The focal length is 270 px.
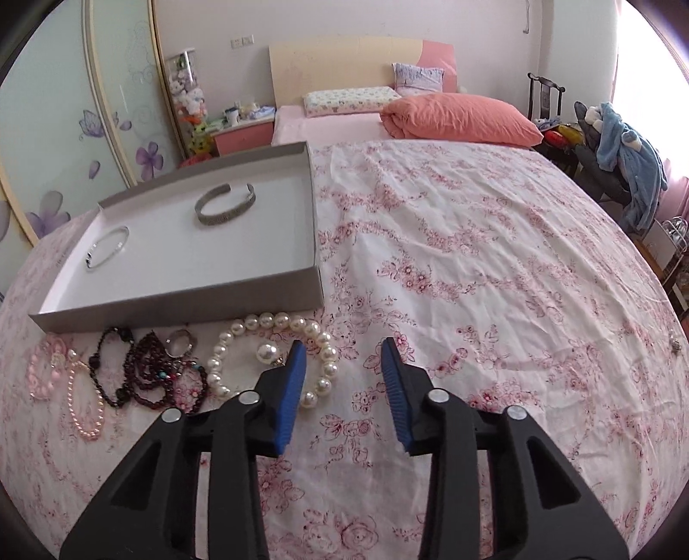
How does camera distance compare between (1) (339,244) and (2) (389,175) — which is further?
(2) (389,175)

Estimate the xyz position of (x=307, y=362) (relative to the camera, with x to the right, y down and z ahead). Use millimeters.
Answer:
(-20, 45, 138)

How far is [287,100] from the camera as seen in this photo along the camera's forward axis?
1.66 metres

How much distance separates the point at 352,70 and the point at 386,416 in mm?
2188

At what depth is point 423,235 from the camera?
0.661 feet

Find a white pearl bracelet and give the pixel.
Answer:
(241, 331)

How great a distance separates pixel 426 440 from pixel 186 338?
6.03 inches

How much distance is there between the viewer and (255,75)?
4.948 feet

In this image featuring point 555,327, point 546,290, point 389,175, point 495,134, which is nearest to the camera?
point 555,327

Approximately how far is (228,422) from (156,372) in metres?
0.11

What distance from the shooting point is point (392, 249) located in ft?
0.63

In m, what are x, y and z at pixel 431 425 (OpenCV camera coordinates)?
(0.025, 0.042, 0.066)

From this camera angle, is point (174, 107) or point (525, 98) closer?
point (174, 107)

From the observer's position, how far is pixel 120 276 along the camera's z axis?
0.19 metres

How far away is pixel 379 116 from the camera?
1380mm

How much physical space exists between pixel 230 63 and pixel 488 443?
2.34m

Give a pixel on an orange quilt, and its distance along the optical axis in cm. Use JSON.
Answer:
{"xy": [460, 115], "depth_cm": 86.2}

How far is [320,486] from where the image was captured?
9.3 cm

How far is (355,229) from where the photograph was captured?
0.675ft

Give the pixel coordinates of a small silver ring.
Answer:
(181, 343)
